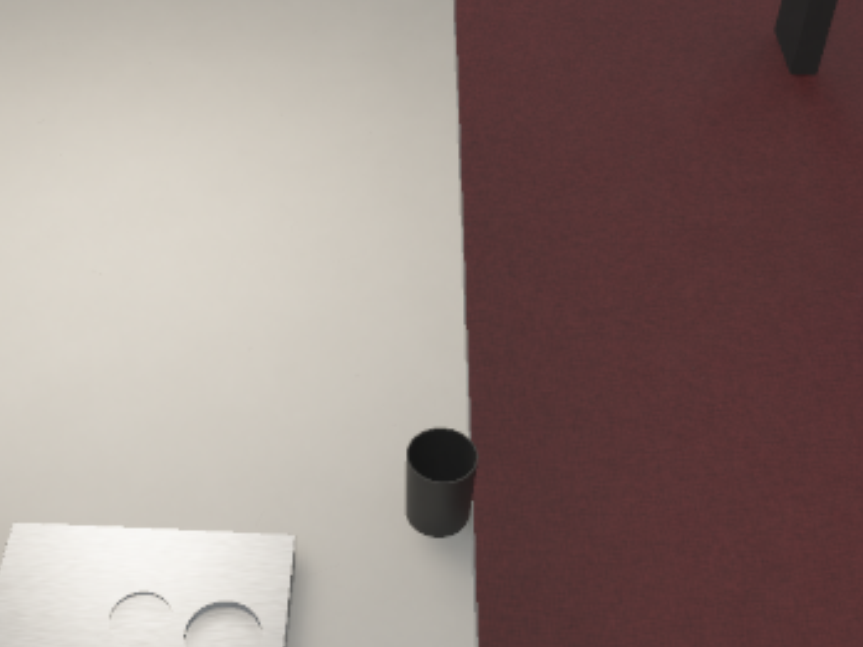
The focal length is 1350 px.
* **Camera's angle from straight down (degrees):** 46
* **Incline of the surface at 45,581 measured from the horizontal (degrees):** 0
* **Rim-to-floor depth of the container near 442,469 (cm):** 5
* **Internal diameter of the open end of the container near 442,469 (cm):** 4
